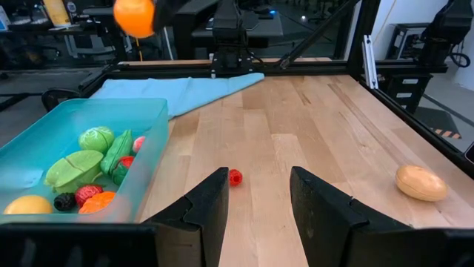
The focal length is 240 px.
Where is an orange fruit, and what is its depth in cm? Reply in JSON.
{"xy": [134, 11], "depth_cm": 29.0}
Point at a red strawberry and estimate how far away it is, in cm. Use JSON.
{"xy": [89, 190], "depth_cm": 29.1}
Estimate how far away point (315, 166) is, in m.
0.375
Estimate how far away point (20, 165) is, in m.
0.335
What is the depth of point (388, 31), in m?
3.176
